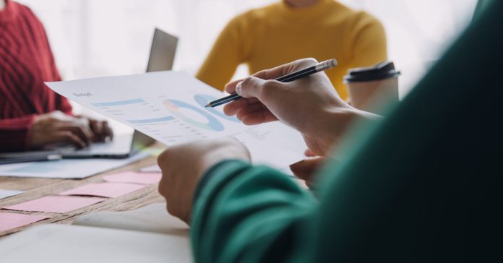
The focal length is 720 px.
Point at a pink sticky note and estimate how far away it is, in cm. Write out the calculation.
Position in the image: (104, 189)
Edges: (59, 193), (144, 186)
Size in the image = √((144 - 59)² + (193 - 186)²) = 85 px
Real size ≈ 9.6 cm
Distance = focal length × real size / size in the image = 720 × 9.6 / 85 = 81.3 cm
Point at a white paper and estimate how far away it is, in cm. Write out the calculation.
Position in the image: (181, 113)
Edges: (48, 82), (304, 147)
Size in the image = √((304 - 48)² + (147 - 82)²) = 264 px
Real size ≈ 30.5 cm
Distance = focal length × real size / size in the image = 720 × 30.5 / 264 = 83.2 cm
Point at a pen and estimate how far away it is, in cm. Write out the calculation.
Position in the image: (282, 79)
Edges: (205, 106), (335, 61)
Size in the image = √((335 - 205)² + (106 - 61)²) = 138 px
Real size ≈ 14.7 cm
Distance = focal length × real size / size in the image = 720 × 14.7 / 138 = 76.7 cm
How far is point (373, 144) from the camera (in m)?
0.456
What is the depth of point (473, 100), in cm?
44.8
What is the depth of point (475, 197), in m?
0.453
